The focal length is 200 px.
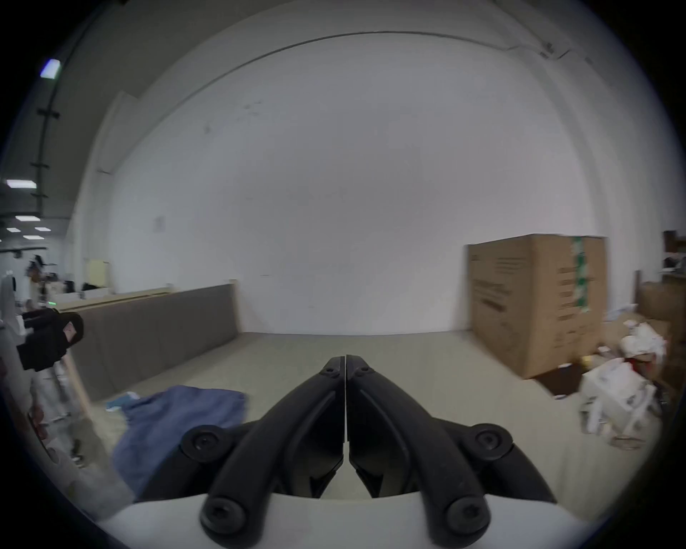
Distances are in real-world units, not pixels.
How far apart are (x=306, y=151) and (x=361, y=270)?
2.825 feet

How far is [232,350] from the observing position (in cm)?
96.8

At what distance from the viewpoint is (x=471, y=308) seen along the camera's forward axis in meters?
1.005

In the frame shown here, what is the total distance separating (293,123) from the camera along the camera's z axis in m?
1.164

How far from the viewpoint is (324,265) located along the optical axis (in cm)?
120.3

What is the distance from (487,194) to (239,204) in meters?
1.659

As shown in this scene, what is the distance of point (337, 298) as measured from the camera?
1203 millimetres

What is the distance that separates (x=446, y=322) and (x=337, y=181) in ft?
3.511

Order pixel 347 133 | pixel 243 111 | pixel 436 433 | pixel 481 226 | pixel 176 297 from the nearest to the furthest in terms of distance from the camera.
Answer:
pixel 436 433 < pixel 176 297 < pixel 481 226 < pixel 347 133 < pixel 243 111

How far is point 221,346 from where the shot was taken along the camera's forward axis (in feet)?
3.324

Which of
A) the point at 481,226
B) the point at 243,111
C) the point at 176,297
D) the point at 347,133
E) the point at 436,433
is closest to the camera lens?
the point at 436,433

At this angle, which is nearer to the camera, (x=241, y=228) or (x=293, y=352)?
(x=293, y=352)

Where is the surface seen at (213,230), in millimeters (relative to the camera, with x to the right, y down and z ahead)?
(-1002, -349, 1350)

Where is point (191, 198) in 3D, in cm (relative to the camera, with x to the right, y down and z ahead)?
(-133.7, -67.3, 138.5)

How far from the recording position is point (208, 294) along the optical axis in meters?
1.057

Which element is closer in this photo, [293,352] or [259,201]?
[293,352]

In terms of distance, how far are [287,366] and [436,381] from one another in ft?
1.979

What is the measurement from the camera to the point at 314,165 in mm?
1163

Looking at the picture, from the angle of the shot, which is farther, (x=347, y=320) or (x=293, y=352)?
(x=347, y=320)

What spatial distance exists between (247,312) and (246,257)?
0.394m

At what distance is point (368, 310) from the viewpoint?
46.09 inches

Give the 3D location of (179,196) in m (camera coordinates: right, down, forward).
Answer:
(-1.543, -0.738, 1.418)

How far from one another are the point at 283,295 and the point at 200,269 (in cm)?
82.3
